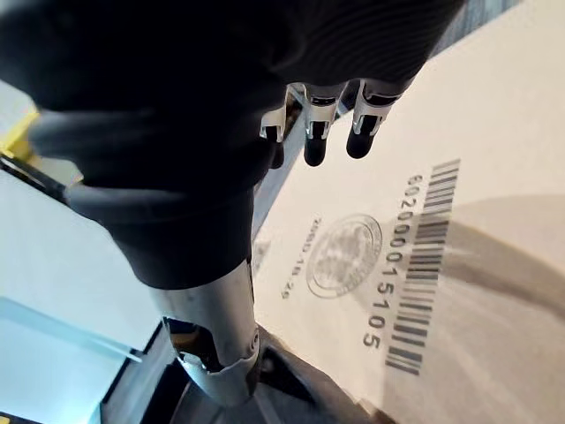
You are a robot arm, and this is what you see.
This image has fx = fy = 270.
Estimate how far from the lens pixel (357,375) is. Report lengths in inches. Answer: Maybe 5.2 in.
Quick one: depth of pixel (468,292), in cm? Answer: 11.3 cm from the camera.
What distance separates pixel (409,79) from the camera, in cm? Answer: Maybe 8.0 cm.
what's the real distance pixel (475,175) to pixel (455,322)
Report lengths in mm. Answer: I'd say 84 mm.
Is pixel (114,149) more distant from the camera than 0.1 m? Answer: no
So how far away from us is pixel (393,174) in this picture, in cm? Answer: Maybe 20.7 cm.
